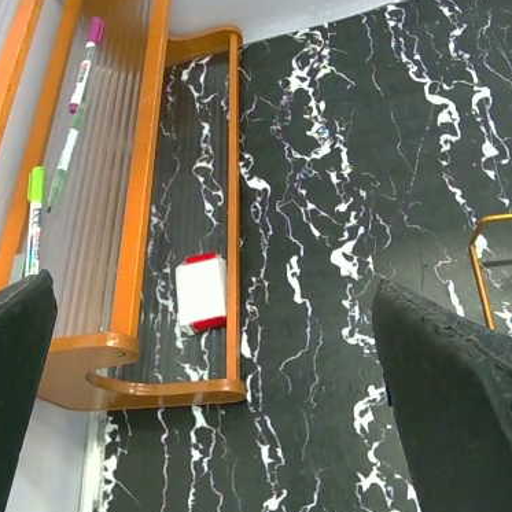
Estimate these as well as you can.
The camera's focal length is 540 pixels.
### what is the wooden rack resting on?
a black surface with white marbling

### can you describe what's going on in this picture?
a gripper is over a black marbled surface with an orange-brown wooden rack holding a few markers and a white and red block.

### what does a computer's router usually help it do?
connect to a network or the internet

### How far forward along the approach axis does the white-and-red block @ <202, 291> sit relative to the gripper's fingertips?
Close to 21.2cm.

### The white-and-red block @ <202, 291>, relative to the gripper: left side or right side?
Left!

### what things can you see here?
markers, a wooden rack, a white and red block, gripper fingers, a dark marbled surface

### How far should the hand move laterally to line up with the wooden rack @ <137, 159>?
Something like 7.0cm left.

